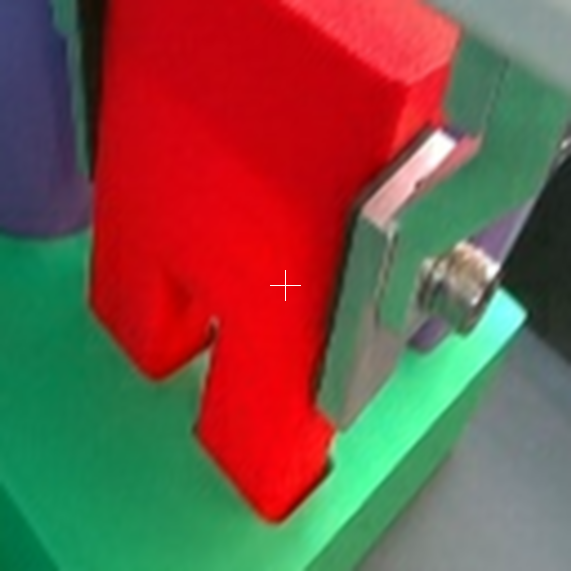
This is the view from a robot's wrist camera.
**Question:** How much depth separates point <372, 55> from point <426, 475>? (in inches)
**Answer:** 5.1

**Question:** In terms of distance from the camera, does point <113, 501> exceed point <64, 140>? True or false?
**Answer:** False

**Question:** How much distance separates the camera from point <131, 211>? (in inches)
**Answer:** 5.9

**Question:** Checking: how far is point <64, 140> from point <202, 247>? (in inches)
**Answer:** 1.9

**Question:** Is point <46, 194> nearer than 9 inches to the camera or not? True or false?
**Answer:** True

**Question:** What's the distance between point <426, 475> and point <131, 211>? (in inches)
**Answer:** 5.3

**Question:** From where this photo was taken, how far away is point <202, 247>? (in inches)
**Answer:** 5.6

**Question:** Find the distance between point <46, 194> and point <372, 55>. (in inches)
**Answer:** 3.7

